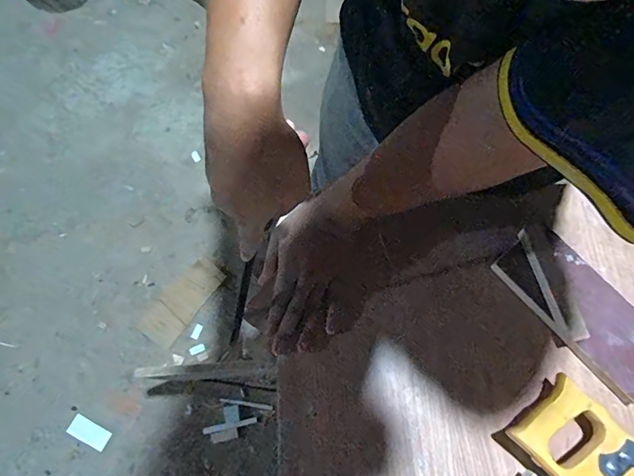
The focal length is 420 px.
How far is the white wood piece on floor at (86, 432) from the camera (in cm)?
112.5
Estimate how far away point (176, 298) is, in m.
1.259
